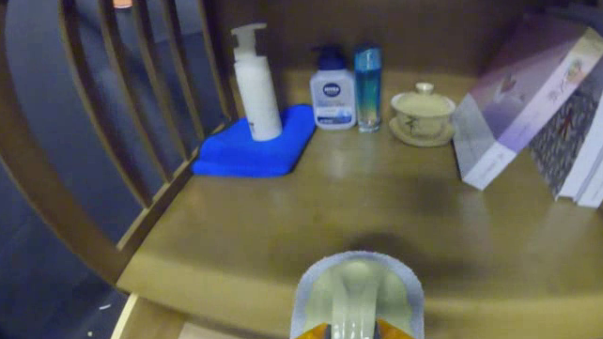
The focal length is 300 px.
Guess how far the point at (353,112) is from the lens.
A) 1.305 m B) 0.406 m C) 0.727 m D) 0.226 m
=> B
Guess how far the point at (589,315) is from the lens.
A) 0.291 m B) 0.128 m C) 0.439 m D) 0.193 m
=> B
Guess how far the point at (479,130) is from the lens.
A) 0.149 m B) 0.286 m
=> B
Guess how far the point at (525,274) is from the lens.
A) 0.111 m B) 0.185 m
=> B
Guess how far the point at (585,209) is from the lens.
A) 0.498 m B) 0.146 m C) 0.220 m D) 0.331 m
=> C
